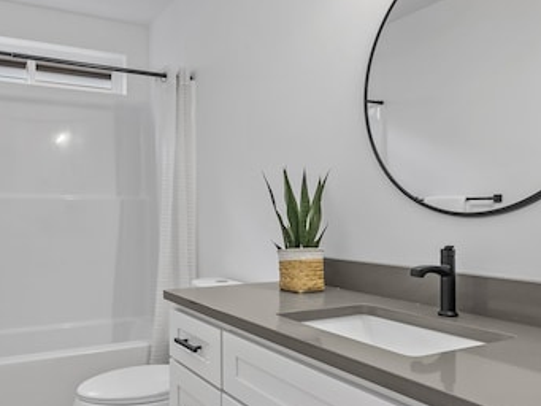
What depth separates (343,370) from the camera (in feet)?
3.03

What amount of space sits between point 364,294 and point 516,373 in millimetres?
837

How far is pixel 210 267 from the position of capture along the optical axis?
2.68m

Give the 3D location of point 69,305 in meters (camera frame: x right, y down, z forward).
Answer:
(-1.34, 0.68, 3.24)

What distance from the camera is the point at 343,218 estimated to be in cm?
181

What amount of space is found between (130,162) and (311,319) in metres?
2.47

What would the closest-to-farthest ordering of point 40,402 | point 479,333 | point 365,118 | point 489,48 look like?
point 479,333 → point 489,48 → point 365,118 → point 40,402

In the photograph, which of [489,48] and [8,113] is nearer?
[489,48]

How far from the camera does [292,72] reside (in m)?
2.08

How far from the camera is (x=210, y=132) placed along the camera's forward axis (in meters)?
2.70

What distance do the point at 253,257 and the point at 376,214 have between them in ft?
2.52

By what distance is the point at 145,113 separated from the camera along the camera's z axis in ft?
11.8

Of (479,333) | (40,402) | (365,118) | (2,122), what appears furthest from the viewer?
(2,122)

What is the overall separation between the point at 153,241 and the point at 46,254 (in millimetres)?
719

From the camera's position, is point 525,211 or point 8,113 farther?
point 8,113

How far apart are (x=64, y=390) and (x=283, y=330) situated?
73.8 inches

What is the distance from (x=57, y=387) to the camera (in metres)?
2.46

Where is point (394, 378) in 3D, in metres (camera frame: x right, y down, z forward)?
(0.20, 0.28, 0.82)

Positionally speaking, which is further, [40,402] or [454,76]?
[40,402]

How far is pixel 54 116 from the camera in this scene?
10.7ft

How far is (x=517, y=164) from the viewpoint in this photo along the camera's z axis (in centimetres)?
131

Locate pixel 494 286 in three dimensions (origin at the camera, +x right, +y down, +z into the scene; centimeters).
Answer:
(54, 21, 129)

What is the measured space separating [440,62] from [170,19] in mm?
2170
